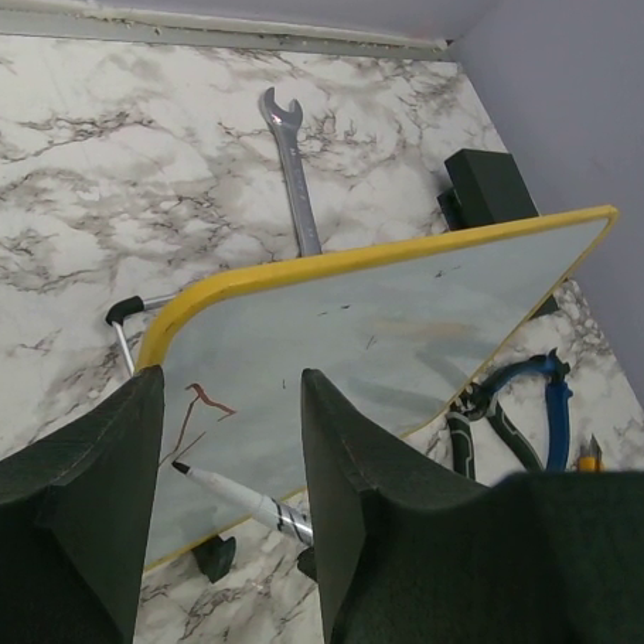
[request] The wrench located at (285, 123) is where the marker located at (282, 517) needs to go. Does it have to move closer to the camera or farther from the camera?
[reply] Farther
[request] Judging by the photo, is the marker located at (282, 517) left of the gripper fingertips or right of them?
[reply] Right
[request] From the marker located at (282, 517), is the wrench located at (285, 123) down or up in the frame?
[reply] Up
